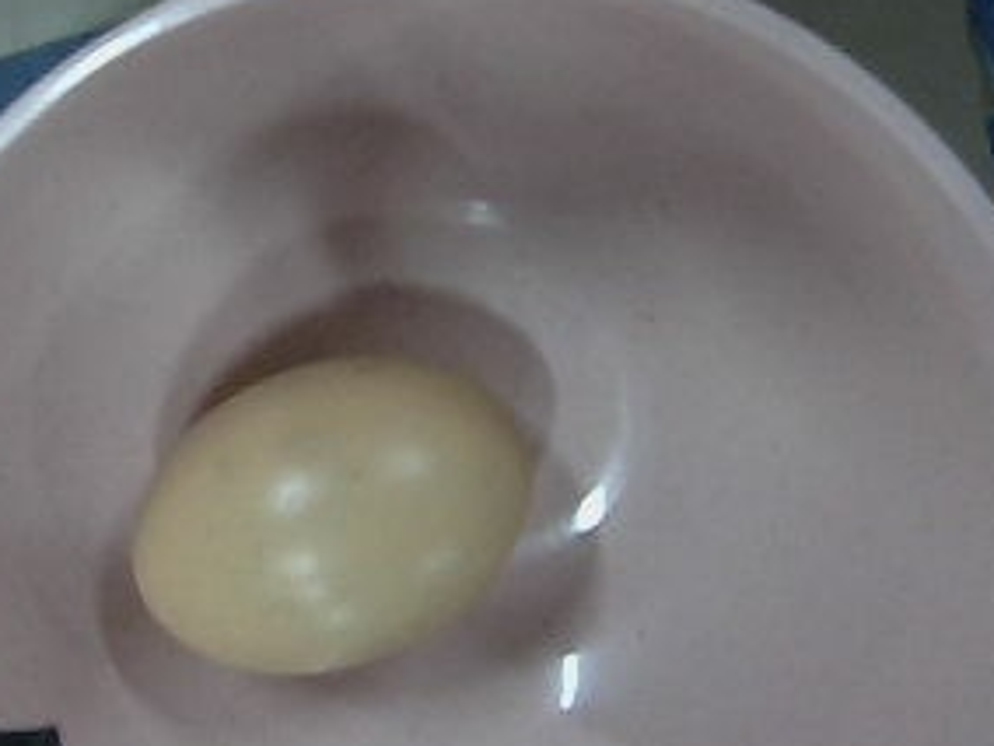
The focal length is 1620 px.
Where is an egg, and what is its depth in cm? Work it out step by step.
Pixel: (337, 513)
Edge pixels: (148, 606), (514, 422)
Apparent span = √((514 - 148)² + (606 - 422)²) = 410 px
Real span ≈ 5.8 cm
Depth = focal length × real span / apparent span = 1620 × 5.8 / 410 = 22.9 cm
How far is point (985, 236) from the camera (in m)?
0.179
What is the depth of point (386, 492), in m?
0.224
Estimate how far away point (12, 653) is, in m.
0.222
